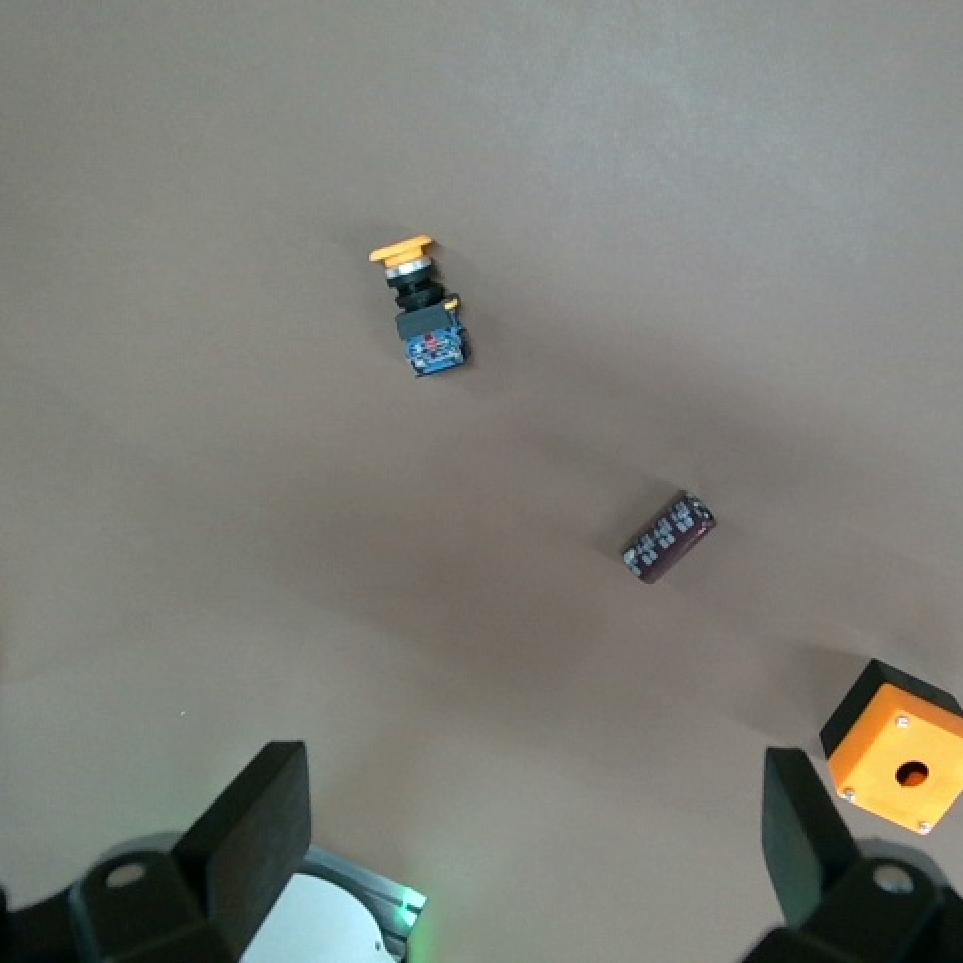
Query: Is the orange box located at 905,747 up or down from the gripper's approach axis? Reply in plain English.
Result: To aim directly at the orange box located at 905,747, the end effector must shift, in its own frame, down.
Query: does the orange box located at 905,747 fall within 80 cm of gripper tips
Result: Yes
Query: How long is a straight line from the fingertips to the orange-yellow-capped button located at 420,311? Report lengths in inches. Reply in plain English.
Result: The orange-yellow-capped button located at 420,311 is located 14.1 in from the end effector's fingertips.
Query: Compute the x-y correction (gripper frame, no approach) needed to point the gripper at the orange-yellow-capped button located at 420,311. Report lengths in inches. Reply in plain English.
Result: To line the gripper up with the orange-yellow-capped button located at 420,311 in its own frame, it should move 3.6 in to the left and 5.0 in up.
